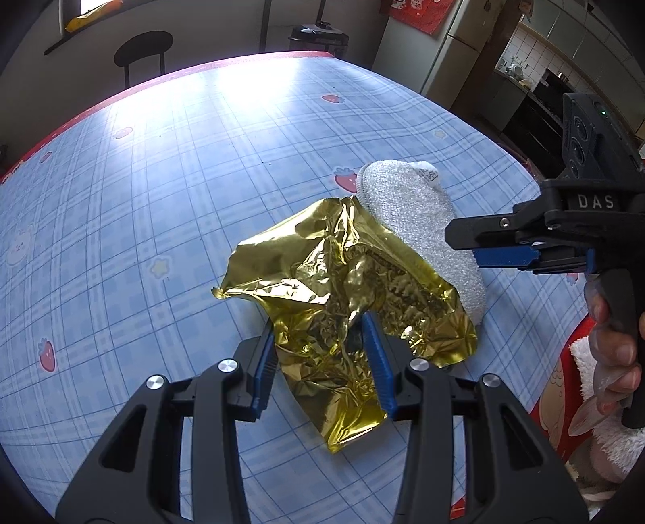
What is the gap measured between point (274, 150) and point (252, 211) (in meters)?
0.07

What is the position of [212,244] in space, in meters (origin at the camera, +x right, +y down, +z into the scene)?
(-0.072, -0.009, 0.152)

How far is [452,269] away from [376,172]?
90 mm

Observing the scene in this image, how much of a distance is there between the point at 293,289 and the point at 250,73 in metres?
0.35

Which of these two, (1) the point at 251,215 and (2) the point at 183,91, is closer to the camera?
(1) the point at 251,215

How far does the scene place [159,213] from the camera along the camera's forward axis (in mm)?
155

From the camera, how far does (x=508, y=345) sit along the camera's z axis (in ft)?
0.50

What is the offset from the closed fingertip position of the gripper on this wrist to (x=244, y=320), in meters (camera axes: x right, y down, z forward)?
(-0.044, 0.000, 0.003)

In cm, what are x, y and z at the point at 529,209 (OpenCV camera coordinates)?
(9.4, -2.2, 8.3)

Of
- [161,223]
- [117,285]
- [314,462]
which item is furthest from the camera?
[161,223]

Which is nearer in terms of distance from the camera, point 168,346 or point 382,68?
point 168,346

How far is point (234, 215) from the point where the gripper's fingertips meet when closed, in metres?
0.10

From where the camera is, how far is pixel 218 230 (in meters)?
0.16

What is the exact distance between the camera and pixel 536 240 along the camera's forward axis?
0.09 meters

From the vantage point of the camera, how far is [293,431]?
4.30 inches

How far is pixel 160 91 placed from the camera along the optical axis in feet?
0.79

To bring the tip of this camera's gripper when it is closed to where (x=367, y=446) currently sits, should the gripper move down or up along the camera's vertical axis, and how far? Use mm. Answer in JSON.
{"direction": "down", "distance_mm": 71}

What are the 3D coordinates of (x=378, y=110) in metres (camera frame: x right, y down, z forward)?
(0.072, -0.191, 0.275)

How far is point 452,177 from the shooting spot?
9.17 inches

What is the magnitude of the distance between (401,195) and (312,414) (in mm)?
152

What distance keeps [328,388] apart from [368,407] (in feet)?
0.07

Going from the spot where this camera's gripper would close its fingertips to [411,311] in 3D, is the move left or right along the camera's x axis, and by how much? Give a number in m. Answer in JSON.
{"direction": "right", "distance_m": 0.044}

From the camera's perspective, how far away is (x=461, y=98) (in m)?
1.37

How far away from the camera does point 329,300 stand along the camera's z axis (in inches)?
4.08

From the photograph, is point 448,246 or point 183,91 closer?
point 448,246

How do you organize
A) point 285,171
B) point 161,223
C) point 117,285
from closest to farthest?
1. point 117,285
2. point 161,223
3. point 285,171

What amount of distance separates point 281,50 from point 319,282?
4.794 feet
